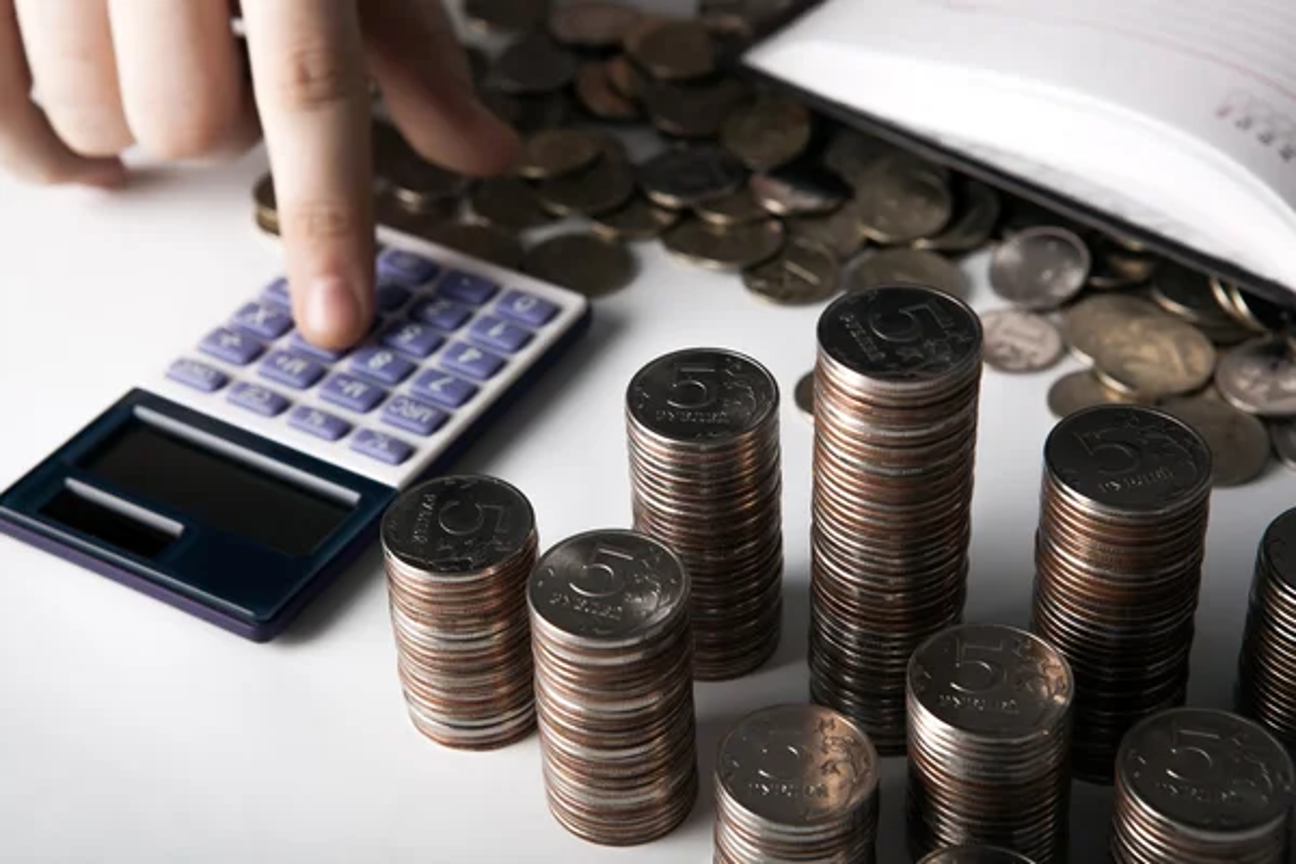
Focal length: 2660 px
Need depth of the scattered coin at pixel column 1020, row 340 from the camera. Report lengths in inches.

20.3 in

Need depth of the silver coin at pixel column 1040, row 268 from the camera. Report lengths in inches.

20.8 in

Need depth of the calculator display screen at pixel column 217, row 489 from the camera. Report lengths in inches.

19.3 in

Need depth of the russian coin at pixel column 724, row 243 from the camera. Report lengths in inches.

21.4 in

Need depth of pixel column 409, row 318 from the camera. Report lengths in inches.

20.4 in

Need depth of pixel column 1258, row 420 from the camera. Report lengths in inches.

19.3 in

